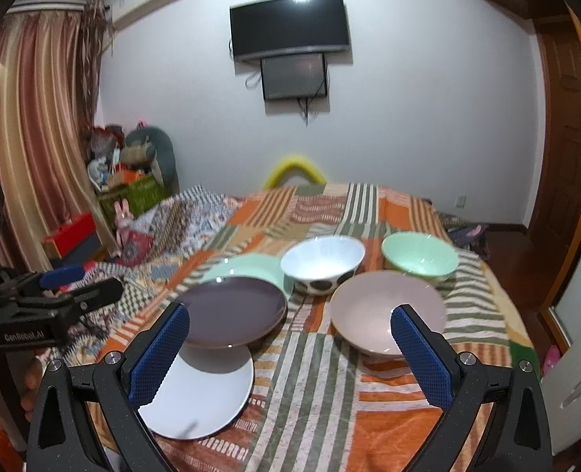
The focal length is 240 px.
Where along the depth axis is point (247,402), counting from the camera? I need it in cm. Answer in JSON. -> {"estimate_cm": 24.0}
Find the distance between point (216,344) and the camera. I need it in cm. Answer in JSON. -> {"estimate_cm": 28.2}
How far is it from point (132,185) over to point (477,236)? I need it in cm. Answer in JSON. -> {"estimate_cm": 221.9}
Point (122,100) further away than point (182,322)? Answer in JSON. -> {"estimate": true}
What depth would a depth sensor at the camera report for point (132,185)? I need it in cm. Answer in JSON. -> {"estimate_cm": 131.1}
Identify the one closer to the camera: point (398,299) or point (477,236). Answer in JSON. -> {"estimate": "point (398,299)"}
